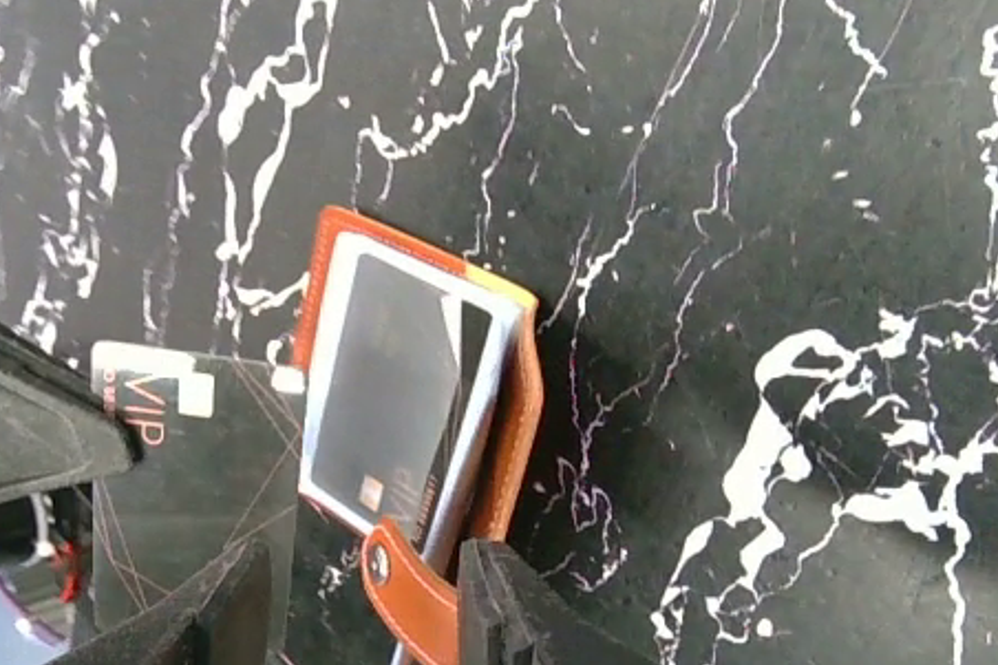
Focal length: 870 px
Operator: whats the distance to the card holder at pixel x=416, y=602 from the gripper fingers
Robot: roughly 0.039 m
